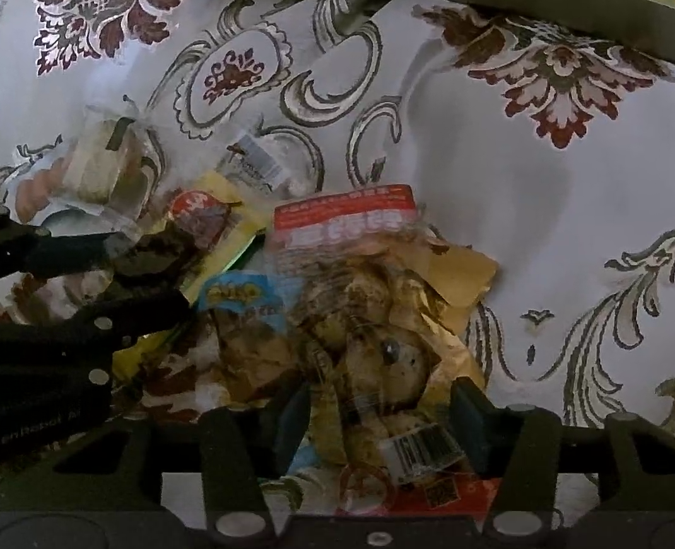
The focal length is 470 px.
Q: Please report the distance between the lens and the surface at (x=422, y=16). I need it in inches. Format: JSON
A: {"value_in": 8.7}
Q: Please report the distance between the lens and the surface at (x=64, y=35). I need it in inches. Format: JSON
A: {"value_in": 11.5}
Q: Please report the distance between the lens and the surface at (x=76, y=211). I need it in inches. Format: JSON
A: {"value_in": 10.0}
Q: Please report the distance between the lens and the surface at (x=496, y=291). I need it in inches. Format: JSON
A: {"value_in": 7.5}
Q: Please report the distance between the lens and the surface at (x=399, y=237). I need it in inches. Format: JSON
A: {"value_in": 6.7}
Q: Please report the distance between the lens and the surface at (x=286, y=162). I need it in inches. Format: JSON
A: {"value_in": 8.8}
